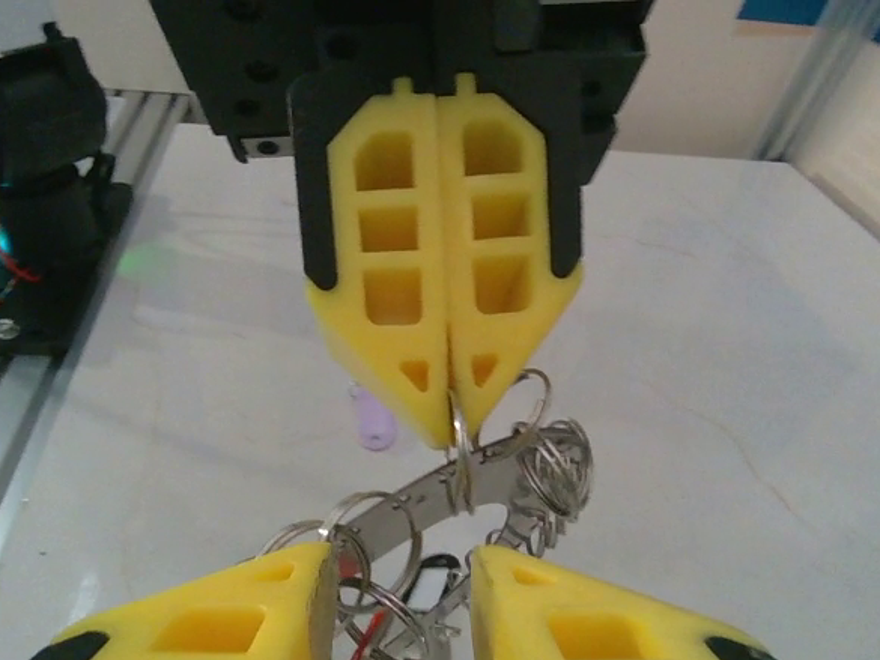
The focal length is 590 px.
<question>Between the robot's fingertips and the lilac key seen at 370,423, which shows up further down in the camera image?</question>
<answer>the robot's fingertips</answer>
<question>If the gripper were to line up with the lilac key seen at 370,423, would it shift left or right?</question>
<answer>left</answer>
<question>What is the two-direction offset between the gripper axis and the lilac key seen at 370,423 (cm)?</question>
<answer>1.8 cm left / 11.8 cm down</answer>
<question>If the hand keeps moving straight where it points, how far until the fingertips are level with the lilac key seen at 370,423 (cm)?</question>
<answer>22.7 cm</answer>
